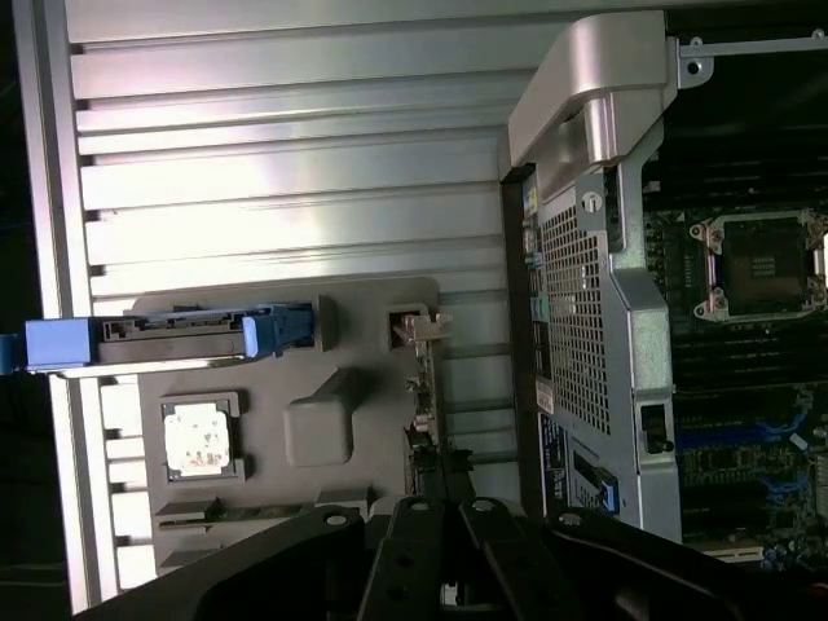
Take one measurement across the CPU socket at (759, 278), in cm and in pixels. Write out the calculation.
Real size ~ 7.5 cm
Opposite edges: (756, 213), (761, 319)
Size in the image = sqrt((761 - 756)**2 + (319 - 213)**2) = 106 px
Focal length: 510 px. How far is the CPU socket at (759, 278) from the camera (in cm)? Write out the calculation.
Depth = focal length * real size / size in the image = 510 * 7.5 / 106 = 36.1 cm
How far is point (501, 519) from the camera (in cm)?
10.3
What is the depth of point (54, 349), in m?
0.21
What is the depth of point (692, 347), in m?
0.35
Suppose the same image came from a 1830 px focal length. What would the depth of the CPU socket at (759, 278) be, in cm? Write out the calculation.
Depth = focal length * real size / size in the image = 1830 * 7.5 / 106 = 129.5 cm
